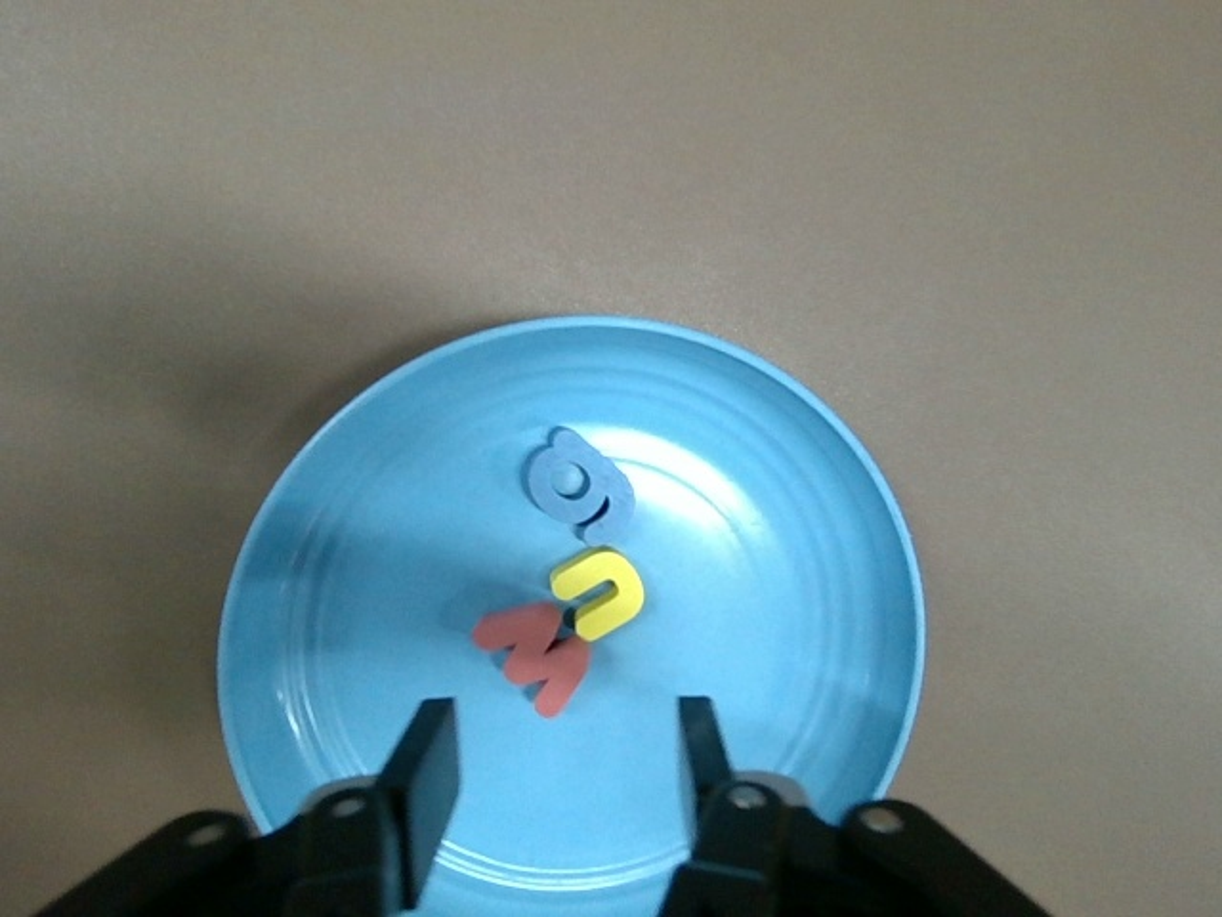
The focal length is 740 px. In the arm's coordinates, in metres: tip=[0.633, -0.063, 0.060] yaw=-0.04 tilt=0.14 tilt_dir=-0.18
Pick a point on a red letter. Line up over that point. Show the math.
Red letter: pixel (533, 654)
Spot straight below the gripper: (551, 642)
Offset right in the image ~ -0.005 m
Offset up in the image ~ -0.003 m
Image right, in the arm's axes = (cos(yaw), sin(yaw)) = (cos(-0.04), sin(-0.04)) = (0.999, -0.040)
Image up, in the arm's axes = (-sin(yaw), cos(yaw)) = (0.040, 0.999)
Move = offset right * image right + offset up * image up = -0.005 * (0.999, -0.040) + (-0.003) * (0.040, 0.999) = (-0.005, -0.003) m
Target = tip + move = (0.633, -0.063) + (-0.005, -0.003) = (0.628, -0.066) m
Distance to move = sqrt((-0.005)**2 + (-0.003)**2) = 0.006 m
Lined up already (within 0.02 m)? 0.006 < 0.02, so yes
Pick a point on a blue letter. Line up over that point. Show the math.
Blue letter: pixel (579, 484)
Spot straight below the gripper: (551, 642)
Offset right in the image ~ 0.010 m
Offset up in the image ~ 0.045 m
Image right, in the arm's axes = (cos(yaw), sin(yaw)) = (cos(-0.04), sin(-0.04)) = (0.999, -0.040)
Image up, in the arm's axes = (-sin(yaw), cos(yaw)) = (0.040, 0.999)
Move = offset right * image right + offset up * image up = 0.010 * (0.999, -0.040) + 0.045 * (0.040, 0.999) = (0.012, 0.045) m
Target = tip + move = (0.633, -0.063) + (0.012, 0.045) = (0.645, -0.018) m
Distance to move = sqrt(0.012**2 + 0.045**2) = 0.047 m
Lined up already (within 0.02 m)? 0.047 >= 0.02, so no
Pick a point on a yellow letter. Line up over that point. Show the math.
Yellow letter: pixel (627, 593)
Spot straight below the gripper: (551, 642)
Offset right in the image ~ 0.022 m
Offset up in the image ~ 0.014 m
Image right, in the arm's axes = (cos(yaw), sin(yaw)) = (cos(-0.04), sin(-0.04)) = (0.999, -0.040)
Image up, in the arm's axes = (-sin(yaw), cos(yaw)) = (0.040, 0.999)
Move = offset right * image right + offset up * image up = 0.022 * (0.999, -0.040) + 0.014 * (0.040, 0.999) = (0.023, 0.013) m
Target = tip + move = (0.633, -0.063) + (0.023, 0.013) = (0.656, -0.050) m
Distance to move = sqrt(0.023**2 + 0.013**2) = 0.026 m
Lined up already (within 0.02 m)? 0.026 >= 0.02, so no
